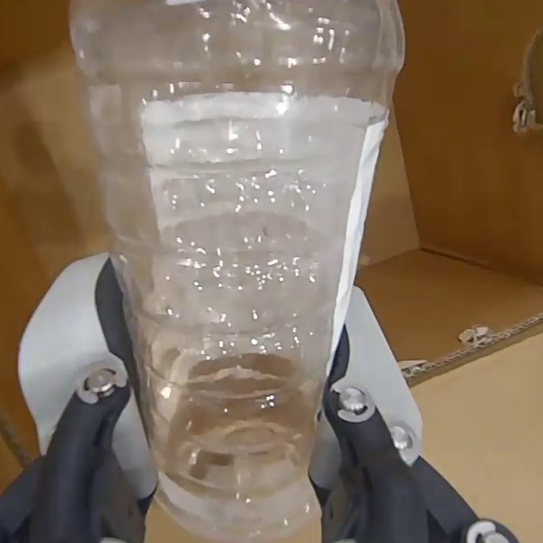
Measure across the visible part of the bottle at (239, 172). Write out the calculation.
Physical span: about 5.6 cm
Endpoints: (102, 198), (377, 147)
Apparent span = sqrt((377 - 102)^2 + (198 - 147)^2) = 280 px
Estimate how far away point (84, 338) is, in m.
0.102
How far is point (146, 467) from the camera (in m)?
0.098
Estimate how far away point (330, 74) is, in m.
0.073
